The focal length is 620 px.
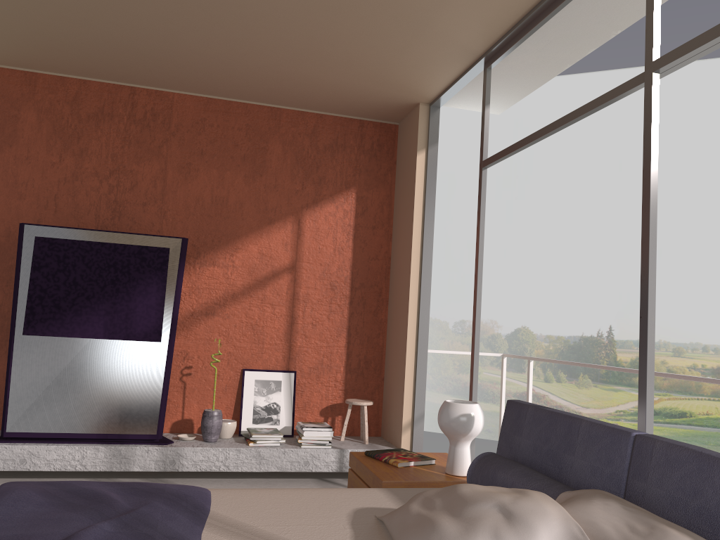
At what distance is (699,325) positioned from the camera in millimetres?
19089

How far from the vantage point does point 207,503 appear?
7.30 feet

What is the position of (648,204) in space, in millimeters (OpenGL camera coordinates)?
(1194, 269, -2578)

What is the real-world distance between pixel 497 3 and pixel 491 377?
751 inches

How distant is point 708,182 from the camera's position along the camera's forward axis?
1941 centimetres

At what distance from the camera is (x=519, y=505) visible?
1.70 metres

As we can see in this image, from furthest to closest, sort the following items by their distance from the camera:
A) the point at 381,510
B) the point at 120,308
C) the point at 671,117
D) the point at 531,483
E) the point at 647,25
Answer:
1. the point at 671,117
2. the point at 120,308
3. the point at 647,25
4. the point at 381,510
5. the point at 531,483

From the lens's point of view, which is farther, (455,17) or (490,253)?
(490,253)

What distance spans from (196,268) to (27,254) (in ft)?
4.18

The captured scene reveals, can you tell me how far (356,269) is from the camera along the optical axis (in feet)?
18.5

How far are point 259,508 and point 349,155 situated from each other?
13.0 feet

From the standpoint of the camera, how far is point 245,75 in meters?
4.93

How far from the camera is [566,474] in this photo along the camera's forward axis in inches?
87.5

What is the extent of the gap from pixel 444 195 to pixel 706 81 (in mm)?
9113

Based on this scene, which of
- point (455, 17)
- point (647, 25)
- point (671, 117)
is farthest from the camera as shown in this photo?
point (671, 117)

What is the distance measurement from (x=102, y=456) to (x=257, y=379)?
136 cm

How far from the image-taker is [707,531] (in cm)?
160

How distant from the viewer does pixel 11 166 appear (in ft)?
16.4

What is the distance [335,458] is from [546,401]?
56.9 ft

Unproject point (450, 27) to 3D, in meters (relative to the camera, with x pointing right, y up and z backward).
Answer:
(0.57, 1.54, -3.95)

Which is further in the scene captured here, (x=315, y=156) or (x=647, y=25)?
(x=315, y=156)

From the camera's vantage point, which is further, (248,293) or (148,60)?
(248,293)

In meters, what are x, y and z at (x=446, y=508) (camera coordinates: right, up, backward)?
(0.26, -0.71, -1.86)
